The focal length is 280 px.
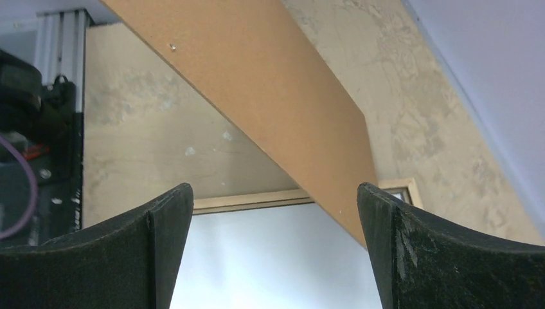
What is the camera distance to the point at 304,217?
0.44m

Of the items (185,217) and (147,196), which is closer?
(185,217)

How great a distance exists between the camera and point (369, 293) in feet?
1.31

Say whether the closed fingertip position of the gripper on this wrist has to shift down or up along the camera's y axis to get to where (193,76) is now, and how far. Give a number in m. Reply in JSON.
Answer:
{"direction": "up", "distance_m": 0.065}

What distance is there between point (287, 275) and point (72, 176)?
15.11 inches

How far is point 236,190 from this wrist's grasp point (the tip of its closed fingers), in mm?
319

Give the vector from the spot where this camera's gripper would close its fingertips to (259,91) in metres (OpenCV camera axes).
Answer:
(-0.013, -0.070, 0.076)

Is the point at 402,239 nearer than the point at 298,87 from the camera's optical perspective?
Yes

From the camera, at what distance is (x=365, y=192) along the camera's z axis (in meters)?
0.14

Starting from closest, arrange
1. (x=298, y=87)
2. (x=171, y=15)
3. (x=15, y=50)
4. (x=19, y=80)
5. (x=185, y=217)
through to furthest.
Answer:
(x=185, y=217)
(x=171, y=15)
(x=298, y=87)
(x=19, y=80)
(x=15, y=50)

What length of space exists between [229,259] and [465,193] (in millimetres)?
403

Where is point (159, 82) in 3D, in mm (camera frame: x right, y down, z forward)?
(-229, -148, 537)

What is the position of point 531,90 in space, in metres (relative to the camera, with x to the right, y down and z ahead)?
(0.405, -0.110, 0.441)

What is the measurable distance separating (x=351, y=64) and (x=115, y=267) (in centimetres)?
57.1

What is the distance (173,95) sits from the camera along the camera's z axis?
526 millimetres

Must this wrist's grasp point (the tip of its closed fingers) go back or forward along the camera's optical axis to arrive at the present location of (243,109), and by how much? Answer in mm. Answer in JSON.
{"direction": "forward", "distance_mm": 47}

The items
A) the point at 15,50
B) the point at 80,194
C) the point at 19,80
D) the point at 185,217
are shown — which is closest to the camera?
the point at 185,217

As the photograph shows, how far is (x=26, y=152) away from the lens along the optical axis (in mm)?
459

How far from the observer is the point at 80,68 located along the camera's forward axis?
0.54 m

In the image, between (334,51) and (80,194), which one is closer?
(80,194)

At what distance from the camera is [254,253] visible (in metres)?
0.42

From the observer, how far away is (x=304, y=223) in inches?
17.25

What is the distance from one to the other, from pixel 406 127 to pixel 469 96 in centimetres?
15.8

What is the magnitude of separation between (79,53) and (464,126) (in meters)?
0.77

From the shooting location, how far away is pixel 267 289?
1.309ft

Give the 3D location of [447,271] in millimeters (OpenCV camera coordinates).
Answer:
(43, 29, 71)

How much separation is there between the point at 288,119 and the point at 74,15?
0.62m
